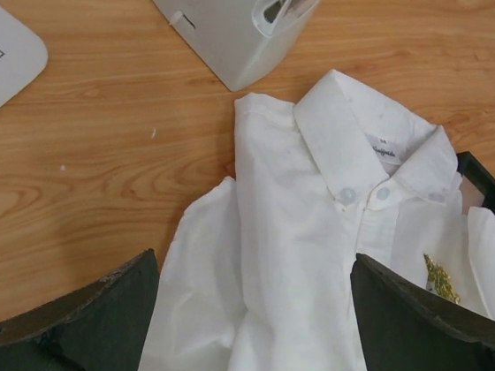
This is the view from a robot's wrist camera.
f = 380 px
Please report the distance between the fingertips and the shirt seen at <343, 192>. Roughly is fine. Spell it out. Eighteen centimetres
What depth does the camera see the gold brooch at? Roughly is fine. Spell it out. Thirty centimetres
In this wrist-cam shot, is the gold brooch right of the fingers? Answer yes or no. Yes
